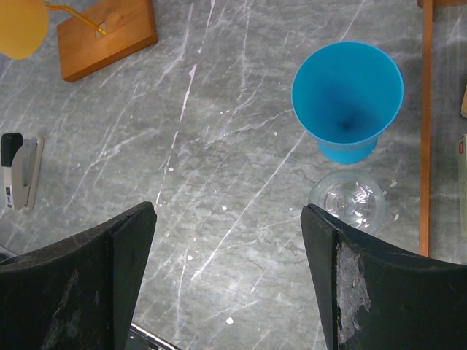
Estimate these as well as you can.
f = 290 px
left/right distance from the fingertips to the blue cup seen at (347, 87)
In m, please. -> Right by 0.111 metres
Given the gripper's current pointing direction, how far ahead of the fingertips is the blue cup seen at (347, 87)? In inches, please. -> 6.5 inches
